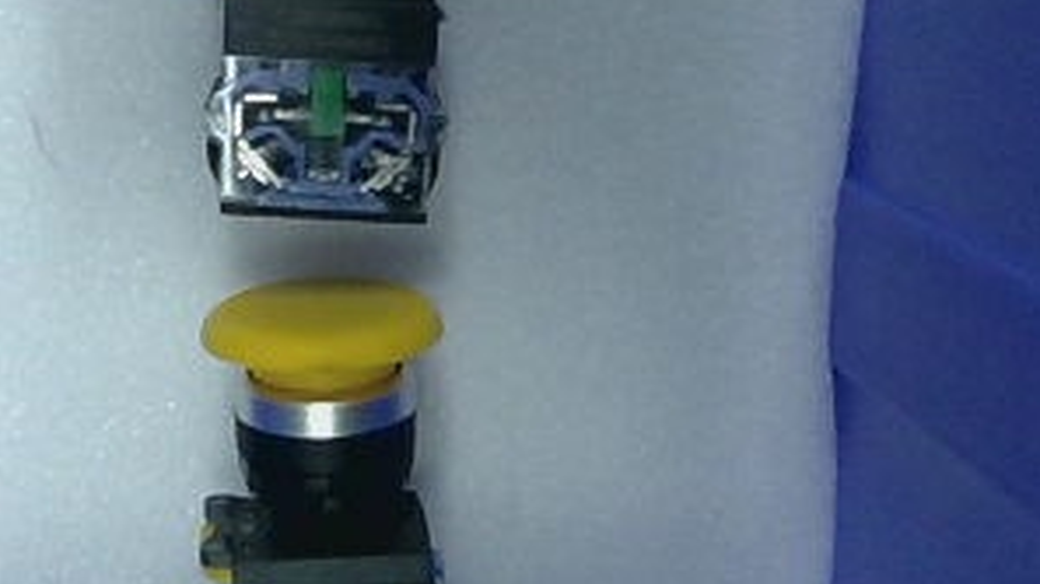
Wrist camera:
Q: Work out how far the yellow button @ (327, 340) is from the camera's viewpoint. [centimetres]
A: The yellow button @ (327, 340) sits about 25.3 cm away.
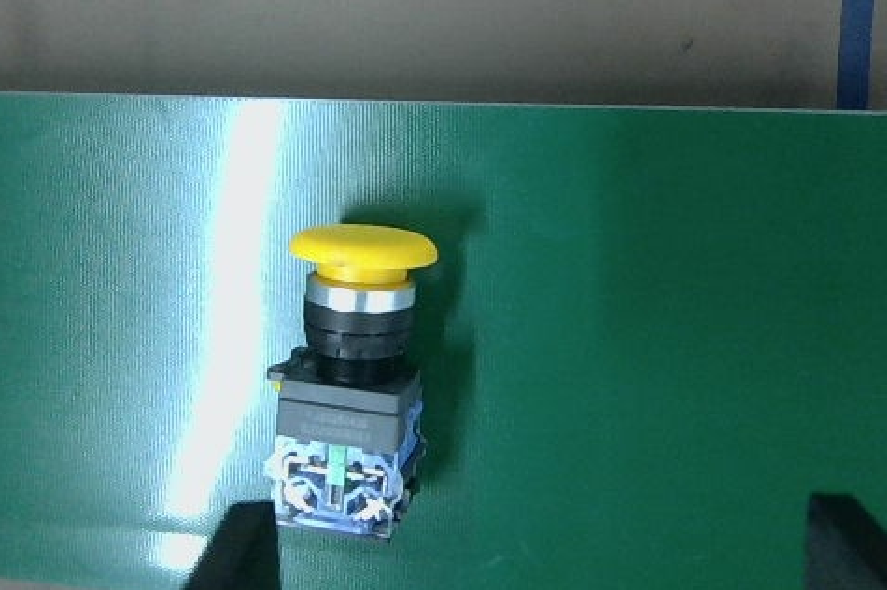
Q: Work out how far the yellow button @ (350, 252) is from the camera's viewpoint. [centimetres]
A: The yellow button @ (350, 252) sits about 22.3 cm away.
